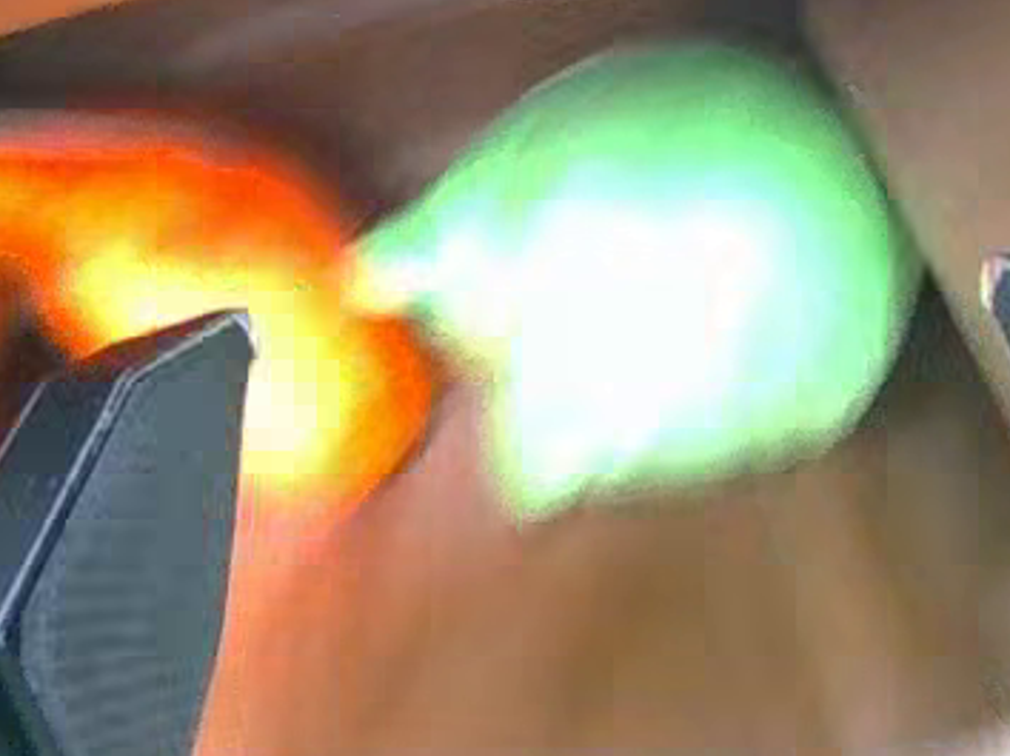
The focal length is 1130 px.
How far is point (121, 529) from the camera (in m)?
0.074
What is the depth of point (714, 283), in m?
0.157
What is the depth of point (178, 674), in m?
0.080
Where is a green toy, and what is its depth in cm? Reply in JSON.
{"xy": [671, 266], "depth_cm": 15.7}
